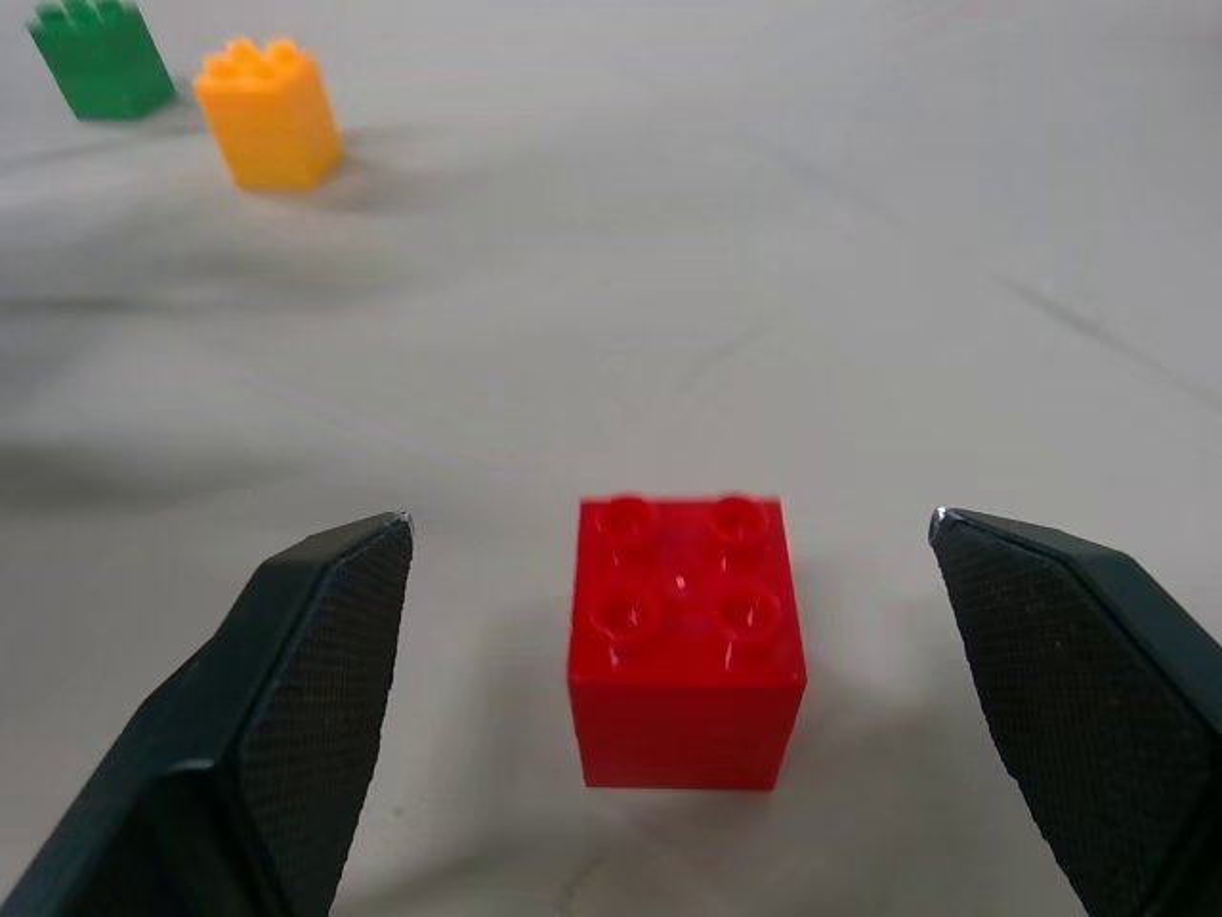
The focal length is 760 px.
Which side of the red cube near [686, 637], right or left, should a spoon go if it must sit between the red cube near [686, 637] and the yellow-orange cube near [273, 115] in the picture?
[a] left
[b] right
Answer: a
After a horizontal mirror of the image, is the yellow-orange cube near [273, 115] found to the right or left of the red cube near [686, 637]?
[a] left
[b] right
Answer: b
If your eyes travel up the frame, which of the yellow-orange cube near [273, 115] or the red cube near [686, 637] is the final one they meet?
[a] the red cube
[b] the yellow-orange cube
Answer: b
